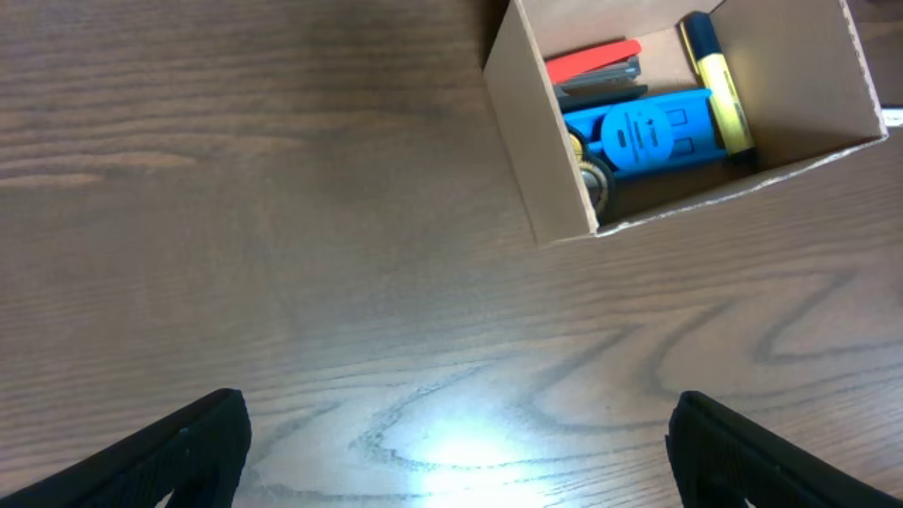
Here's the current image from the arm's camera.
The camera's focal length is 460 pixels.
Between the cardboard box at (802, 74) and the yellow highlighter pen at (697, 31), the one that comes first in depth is the cardboard box.
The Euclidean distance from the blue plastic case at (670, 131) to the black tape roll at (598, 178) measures three inches.
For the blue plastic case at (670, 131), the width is two inches.
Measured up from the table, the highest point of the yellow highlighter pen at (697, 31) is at one inch.
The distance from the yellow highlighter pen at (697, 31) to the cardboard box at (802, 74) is three inches.
